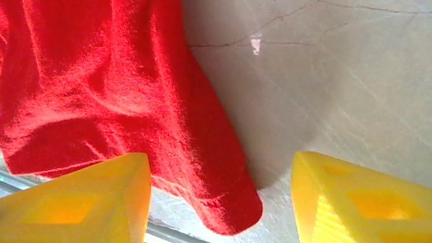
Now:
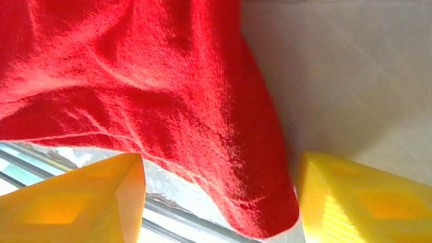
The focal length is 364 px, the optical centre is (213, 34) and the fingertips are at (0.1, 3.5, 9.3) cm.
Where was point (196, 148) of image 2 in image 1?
[170, 159]
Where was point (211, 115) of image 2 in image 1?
[174, 127]
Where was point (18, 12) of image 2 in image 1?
[26, 58]
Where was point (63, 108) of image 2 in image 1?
[66, 140]
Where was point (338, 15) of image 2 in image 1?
[250, 54]
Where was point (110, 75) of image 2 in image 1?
[103, 106]
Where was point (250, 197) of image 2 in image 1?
[212, 194]
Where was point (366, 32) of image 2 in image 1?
[270, 66]
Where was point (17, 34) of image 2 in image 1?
[26, 76]
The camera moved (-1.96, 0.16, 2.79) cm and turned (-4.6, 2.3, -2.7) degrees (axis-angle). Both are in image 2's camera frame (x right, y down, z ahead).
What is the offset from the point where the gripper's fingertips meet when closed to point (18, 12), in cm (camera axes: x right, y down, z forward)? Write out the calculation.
In image 1: (26, 58)
Lens distortion: small
Without the rotation = (26, 58) rotated by (4.6, -2.3, 2.7) degrees = (7, 20)
Parallax in x = 7 - 18 = -11 px
Pixels from centre = 7 - 213 = -206 px
Depth = (focal length * move right - pixels from centre * move ahead) / parallax = (364 * (-1.96) - (-206) * 2.79) / (-11) = (-713.44 - (-574.74)) / (-11) = -138.7 / (-11) = 12.6 cm
Right of the camera = (x - centre x) * depth / focal length = (18 - 213) * 12.6 / 364 = -6.8 cm
Down from the camera = (y - centre y) * depth / focal length = (12 - 34) * 12.6 / 364 = -0.8 cm
Offset = (right, down, depth) - fingertips = (-6.8, -0.8, 12.6) - (0.1, 3.5, 9.3) = (-6.9, -4.3, 3.3) cm
Would closing now pinch that exact spot? no
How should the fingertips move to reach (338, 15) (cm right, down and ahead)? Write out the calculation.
In image 1: (250, 54)
Lens distortion: small
Without the rotation = (250, 54) rotated by (4.6, -2.3, 2.7) degrees = (235, 26)
Parallax in x = 235 - 338 = -103 px
Pixels from centre = 235 - 213 = 22 px
Depth = (focal length * move right - pixels from centre * move ahead) / parallax = (364 * (-1.96) - 22 * 2.79) / (-103) = (-713.44 - 61.38) / (-103) = -774.82 / (-103) = 7.5 cm
Right of the camera = (x - centre x) * depth / focal length = (338 - 213) * 7.5 / 364 = 2.6 cm
Down from the camera = (y - centre y) * depth / focal length = (15 - 34) * 7.5 / 364 = -0.4 cm
Offset = (right, down, depth) - fingertips = (2.6, -0.4, 7.5) - (0.1, 3.5, 9.3) = (2.5, -3.9, -1.8) cm
Would closing now pinch that exact spot? no
